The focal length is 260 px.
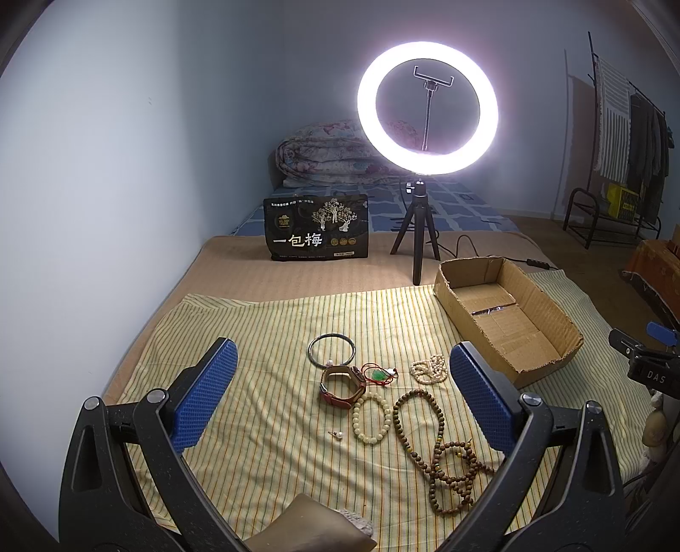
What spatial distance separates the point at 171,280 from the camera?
20.66 inches

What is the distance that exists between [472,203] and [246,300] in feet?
3.160

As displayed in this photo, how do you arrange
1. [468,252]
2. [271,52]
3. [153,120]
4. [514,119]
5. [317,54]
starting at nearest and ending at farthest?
[153,120], [468,252], [271,52], [317,54], [514,119]

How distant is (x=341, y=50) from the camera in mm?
1152

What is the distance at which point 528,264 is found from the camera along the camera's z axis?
1.806ft

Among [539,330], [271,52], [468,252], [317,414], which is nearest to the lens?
[317,414]

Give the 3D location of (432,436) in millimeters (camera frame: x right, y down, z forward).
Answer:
(108, 197, 246)

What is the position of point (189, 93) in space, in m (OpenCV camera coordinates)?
(-0.407, -0.469, 0.499)

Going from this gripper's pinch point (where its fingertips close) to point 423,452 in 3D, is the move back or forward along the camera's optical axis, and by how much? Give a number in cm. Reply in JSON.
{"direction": "forward", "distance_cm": 10.1}

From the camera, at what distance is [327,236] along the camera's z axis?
1.912ft

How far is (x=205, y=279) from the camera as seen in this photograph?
0.549 metres

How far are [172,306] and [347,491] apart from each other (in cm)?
46.5

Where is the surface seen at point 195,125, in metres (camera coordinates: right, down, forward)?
(-0.400, -0.391, 0.562)

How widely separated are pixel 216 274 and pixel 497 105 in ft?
2.233

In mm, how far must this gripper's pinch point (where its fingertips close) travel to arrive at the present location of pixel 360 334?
282

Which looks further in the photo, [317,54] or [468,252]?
[317,54]

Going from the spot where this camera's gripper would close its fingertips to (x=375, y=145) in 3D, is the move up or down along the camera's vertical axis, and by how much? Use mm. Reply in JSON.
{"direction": "up", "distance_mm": 256}

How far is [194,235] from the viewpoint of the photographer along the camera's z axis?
0.623m

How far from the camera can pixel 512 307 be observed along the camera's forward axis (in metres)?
0.413

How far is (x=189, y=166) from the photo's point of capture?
568mm

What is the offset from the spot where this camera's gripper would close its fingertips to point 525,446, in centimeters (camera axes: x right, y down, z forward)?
(4.7, 1.0, -8.9)

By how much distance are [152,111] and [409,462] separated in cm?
75.6

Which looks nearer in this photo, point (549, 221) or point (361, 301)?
point (361, 301)

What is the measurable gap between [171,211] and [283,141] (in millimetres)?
762

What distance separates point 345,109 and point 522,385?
155.9cm

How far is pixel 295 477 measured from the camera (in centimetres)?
21.5

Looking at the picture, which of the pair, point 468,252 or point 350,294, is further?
point 468,252
